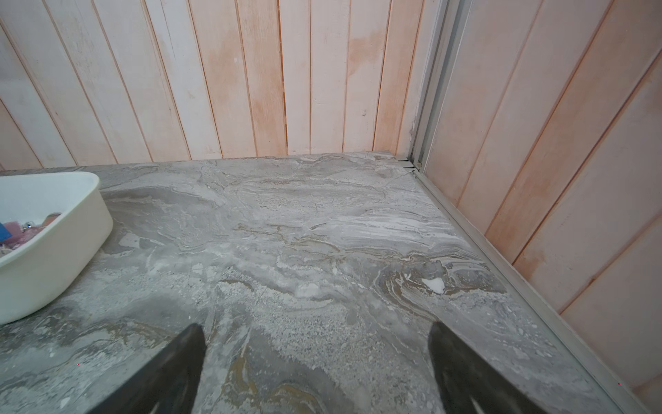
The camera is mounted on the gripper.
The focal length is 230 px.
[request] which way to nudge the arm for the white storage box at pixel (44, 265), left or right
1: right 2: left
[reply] 2
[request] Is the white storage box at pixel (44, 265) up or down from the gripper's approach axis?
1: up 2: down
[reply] 2
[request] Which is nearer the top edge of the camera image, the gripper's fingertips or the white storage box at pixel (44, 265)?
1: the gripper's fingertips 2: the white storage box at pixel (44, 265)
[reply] 2
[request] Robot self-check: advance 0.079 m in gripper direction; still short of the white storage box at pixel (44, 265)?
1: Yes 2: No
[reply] 1
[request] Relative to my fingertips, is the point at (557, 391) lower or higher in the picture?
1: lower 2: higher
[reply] 1
